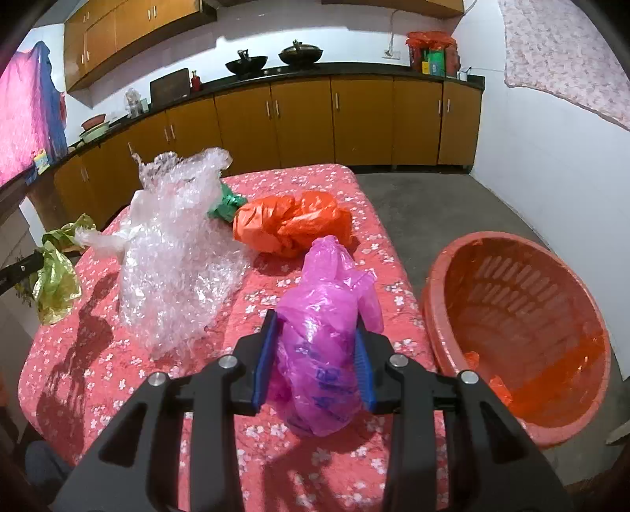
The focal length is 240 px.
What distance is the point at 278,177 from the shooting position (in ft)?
1.422

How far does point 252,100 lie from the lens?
1.260 metres

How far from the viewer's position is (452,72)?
4.137 ft

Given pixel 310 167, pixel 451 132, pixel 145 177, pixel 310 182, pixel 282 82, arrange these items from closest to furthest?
pixel 145 177, pixel 310 182, pixel 310 167, pixel 282 82, pixel 451 132

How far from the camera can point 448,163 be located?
61.87 inches

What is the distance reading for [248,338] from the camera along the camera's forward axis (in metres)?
0.092

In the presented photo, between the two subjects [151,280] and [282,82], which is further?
[282,82]

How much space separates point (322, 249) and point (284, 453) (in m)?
0.137

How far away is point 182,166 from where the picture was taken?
214mm

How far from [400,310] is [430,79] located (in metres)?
1.728

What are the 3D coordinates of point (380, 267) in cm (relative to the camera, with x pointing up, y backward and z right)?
(-1.0, -23.6, 6.6)

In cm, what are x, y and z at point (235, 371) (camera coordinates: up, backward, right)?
(-3.8, -7.2, -2.6)

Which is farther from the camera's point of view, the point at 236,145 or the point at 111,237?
the point at 236,145

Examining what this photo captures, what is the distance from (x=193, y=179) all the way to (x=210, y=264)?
8.6 centimetres

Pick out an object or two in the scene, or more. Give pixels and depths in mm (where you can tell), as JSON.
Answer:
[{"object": "small green bag", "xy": [225, 205], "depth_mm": 282}, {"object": "orange basket", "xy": [520, 327]}, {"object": "pink plastic bag", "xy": [327, 315], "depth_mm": 101}, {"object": "orange bag", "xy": [291, 225], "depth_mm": 220}]

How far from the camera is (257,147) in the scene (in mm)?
1475

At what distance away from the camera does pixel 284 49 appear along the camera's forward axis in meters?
1.207

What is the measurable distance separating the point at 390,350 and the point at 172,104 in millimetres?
1823
